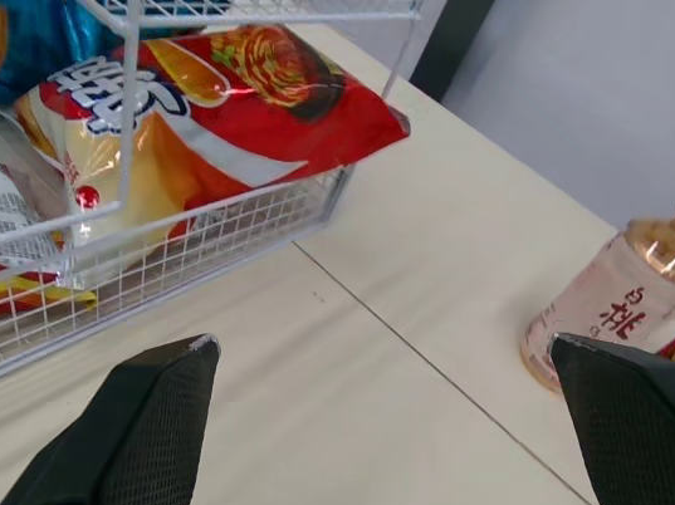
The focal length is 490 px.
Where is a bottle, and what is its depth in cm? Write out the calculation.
Position in the image: (651, 273)
Opposite edges: (606, 244), (661, 321)
Apparent span = √((661 − 606)² + (321 − 244)²) = 95 px
True span ≈ 5.5 cm
Depth = focal length × true span ÷ apparent span = 490 × 5.5 ÷ 95 = 28.4 cm
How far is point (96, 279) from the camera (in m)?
0.233
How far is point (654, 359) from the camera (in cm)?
7.8
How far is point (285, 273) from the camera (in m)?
0.333
